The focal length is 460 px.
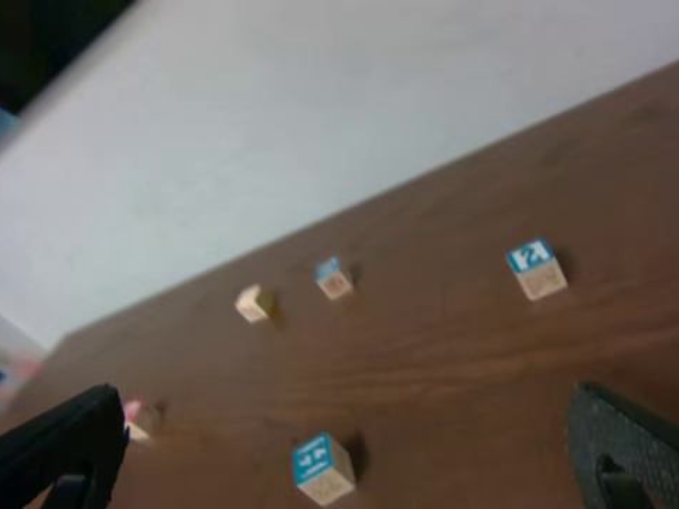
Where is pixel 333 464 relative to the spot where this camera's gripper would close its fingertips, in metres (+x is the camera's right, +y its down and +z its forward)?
(-0.004, 0.106, 0.211)

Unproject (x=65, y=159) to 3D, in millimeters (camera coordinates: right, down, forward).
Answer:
(-464, -162, 771)

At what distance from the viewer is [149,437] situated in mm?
512

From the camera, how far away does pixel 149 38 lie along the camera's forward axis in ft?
2.021

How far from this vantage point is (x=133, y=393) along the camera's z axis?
0.615 m

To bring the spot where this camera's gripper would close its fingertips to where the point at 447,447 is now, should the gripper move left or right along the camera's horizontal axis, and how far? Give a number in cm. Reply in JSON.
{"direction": "right", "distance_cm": 7.1}

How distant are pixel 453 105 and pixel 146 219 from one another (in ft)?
1.814

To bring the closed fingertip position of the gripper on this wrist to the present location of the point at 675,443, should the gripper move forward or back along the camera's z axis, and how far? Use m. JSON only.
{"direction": "back", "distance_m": 0.027}

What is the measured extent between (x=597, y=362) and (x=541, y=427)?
0.180 feet

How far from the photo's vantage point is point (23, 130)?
0.761 meters

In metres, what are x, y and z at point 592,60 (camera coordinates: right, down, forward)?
(0.282, -0.217, 0.509)

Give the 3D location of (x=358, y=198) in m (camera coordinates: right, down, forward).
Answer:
(0.028, -0.083, 0.687)

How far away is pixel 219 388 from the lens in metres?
0.506

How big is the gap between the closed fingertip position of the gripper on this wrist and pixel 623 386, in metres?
0.240

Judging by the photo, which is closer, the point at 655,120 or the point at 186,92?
the point at 655,120

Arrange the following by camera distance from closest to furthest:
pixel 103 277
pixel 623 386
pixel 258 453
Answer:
pixel 623 386, pixel 258 453, pixel 103 277

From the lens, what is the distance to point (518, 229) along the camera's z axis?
420 mm

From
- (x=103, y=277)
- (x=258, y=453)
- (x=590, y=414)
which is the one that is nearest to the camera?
(x=590, y=414)

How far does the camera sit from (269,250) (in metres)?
0.717

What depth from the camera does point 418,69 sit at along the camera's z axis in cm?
55.9

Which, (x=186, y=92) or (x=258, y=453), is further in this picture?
(x=186, y=92)

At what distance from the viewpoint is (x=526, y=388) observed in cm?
29.8

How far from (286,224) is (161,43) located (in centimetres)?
31.0

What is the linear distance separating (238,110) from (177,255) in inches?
12.62

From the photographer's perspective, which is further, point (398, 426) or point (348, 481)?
point (398, 426)

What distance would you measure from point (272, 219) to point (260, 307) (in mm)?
223

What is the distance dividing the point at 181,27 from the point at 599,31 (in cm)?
50.3
